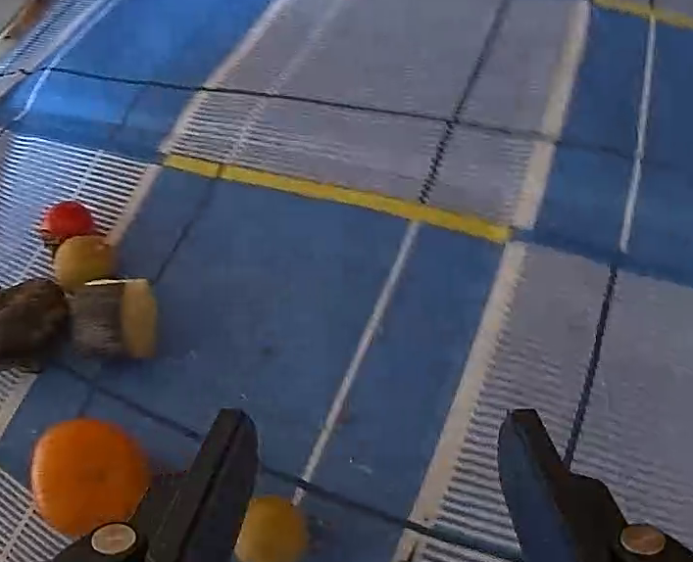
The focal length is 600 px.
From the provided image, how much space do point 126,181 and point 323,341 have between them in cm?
13.6

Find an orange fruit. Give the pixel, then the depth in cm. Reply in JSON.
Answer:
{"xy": [89, 475], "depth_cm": 16.8}

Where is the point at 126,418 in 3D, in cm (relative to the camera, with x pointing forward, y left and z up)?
(21.0, 8.2, -5.1)

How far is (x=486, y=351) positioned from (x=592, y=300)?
4.1 centimetres

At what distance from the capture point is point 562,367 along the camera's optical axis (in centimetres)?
18.4

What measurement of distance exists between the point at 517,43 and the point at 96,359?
0.235 metres

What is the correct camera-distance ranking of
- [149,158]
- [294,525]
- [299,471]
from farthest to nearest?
[149,158] → [299,471] → [294,525]

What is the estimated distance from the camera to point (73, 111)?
31.4 centimetres

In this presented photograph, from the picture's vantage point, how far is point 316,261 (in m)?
0.227

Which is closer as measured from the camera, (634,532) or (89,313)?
(634,532)

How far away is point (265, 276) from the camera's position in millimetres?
229

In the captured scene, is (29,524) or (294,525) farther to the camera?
(29,524)

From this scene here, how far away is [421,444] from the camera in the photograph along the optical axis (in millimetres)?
183

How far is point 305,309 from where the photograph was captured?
218 mm

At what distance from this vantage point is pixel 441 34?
0.910 feet

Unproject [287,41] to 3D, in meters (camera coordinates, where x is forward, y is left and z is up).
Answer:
(0.302, 0.032, 0.127)

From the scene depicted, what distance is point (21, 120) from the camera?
0.324 m

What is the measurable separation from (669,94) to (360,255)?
0.154 metres
